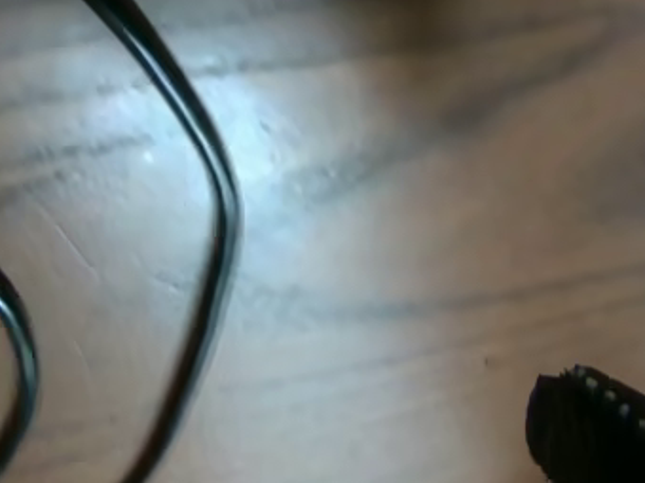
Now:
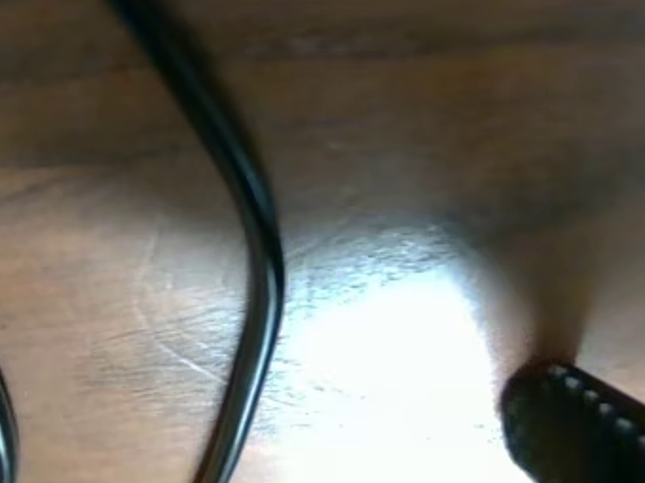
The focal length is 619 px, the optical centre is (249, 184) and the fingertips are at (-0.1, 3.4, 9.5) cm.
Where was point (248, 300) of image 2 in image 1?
[212, 230]
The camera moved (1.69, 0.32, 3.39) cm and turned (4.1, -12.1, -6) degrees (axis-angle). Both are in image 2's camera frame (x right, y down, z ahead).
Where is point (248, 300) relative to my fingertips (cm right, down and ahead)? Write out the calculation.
In image 1: (212, 230)
Lens distortion: small
Without the rotation = (212, 230) rotated by (-4.1, 12.1, 6) degrees = (336, 278)
Shift in x = 336 - 248 = 88 px
Pixels from centre = 336 - 249 = 87 px
Depth = (focal length · move right - pixels from centre · move ahead) / shift = (619 · 1.69 - 87 · 3.39) / 88 = (1046.11 - 294.93) / 88 = 751.18 / 88 = 8.5 cm
Right of the camera = (x - centre x) · depth / focal length = (248 - 249) · 8.5 / 619 = 0.0 cm
Down from the camera = (y - centre y) · depth / focal length = (300 - 184) · 8.5 / 619 = 1.6 cm
Offset = (right, down, depth) - fingertips = (0.0, 1.6, 8.5) - (-0.1, 3.4, 9.5) = (0.1, -1.8, -1.0) cm
Between the fingers? no
